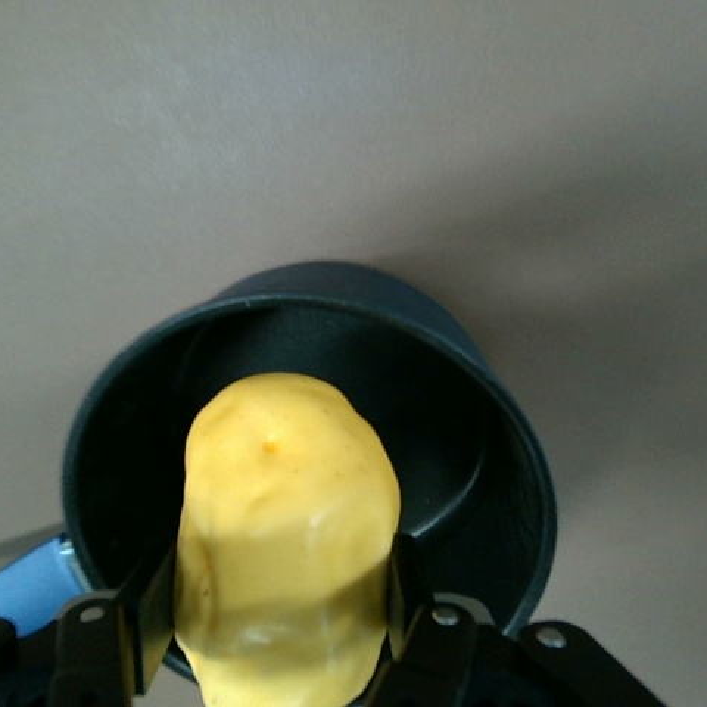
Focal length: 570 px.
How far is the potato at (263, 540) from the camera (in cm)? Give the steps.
Real size ≈ 5.3 cm
Endpoints: (179, 532), (390, 553)
Apparent size = √((390 − 179)² + (553 − 532)²) = 212 px
Distance from the camera = focal length × real size / apparent size = 570 × 5.3 / 212 = 14.2 cm
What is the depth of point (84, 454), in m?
0.21
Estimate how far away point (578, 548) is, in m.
0.28
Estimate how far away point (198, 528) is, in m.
0.14
